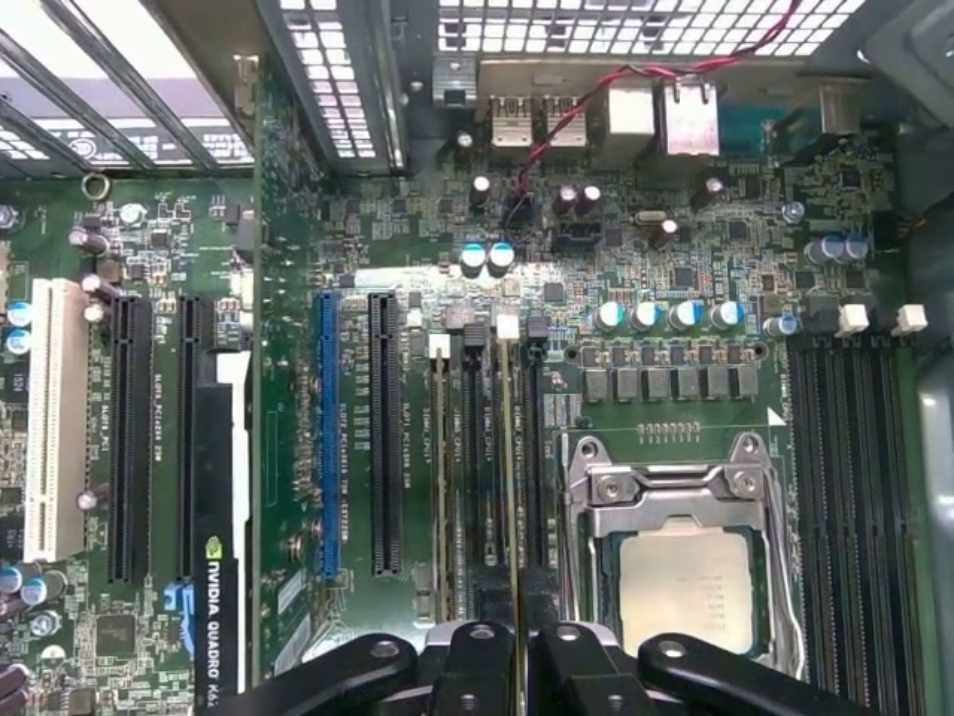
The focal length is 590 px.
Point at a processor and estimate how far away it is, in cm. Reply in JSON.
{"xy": [684, 588], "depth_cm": 18.9}
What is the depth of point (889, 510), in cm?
19.9
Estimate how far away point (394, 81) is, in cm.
15.4
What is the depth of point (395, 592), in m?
0.19
